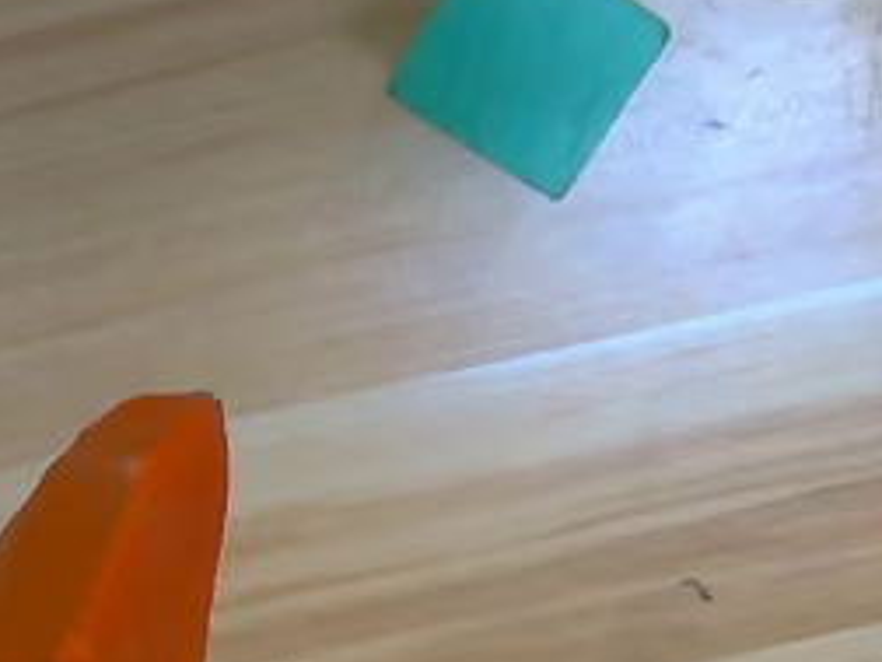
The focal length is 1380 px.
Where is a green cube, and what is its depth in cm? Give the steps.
Pixel: (533, 50)
Edge pixels: (443, 1), (618, 118)
Size in the image = sqrt((618 - 443)^2 + (118 - 1)^2) = 211 px
Physical size: about 4.0 cm
Depth = focal length * physical size / size in the image = 1380 * 4.0 / 211 = 26.2 cm
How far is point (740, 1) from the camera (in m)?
0.300
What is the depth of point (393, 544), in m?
0.336
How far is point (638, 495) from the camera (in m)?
0.336
